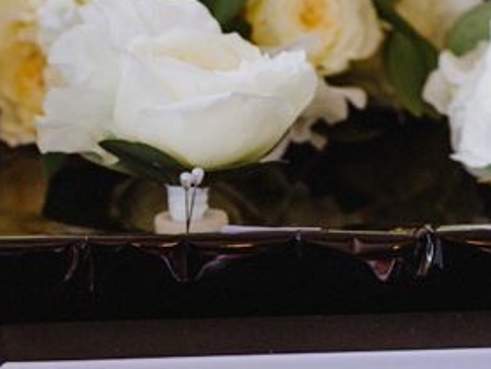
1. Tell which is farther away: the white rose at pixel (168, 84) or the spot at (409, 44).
Farther: the spot at (409, 44)
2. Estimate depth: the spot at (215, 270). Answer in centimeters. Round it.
82 cm or so.
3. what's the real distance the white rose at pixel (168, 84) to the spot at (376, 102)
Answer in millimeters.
It's about 229 mm.
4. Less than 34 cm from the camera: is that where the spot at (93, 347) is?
No.
